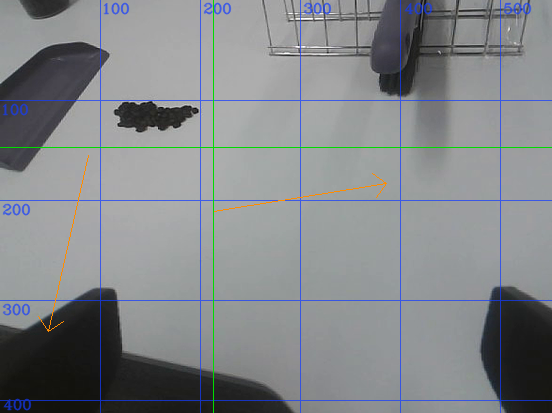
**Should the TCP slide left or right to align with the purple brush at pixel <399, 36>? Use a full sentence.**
From the hand's current position, the purple brush at pixel <399, 36> is to the right.

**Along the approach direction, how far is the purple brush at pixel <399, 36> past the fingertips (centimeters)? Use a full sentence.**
The approach-axis offset between the TCP and the purple brush at pixel <399, 36> is 27.3 centimeters.

